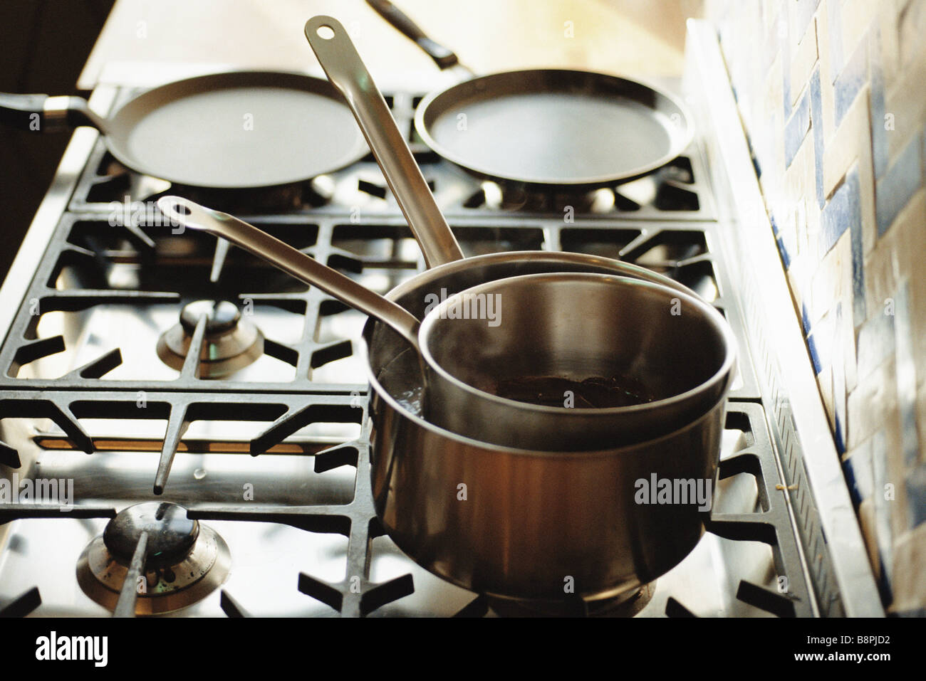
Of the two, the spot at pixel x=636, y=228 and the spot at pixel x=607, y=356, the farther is the spot at pixel x=636, y=228.
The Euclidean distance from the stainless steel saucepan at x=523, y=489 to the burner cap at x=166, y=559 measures twenty-three centimetres.
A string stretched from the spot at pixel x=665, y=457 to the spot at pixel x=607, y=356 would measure fourteen centimetres.
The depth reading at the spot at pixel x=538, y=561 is seventy-eight centimetres.
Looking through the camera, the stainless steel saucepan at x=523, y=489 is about seventy-six centimetres away.
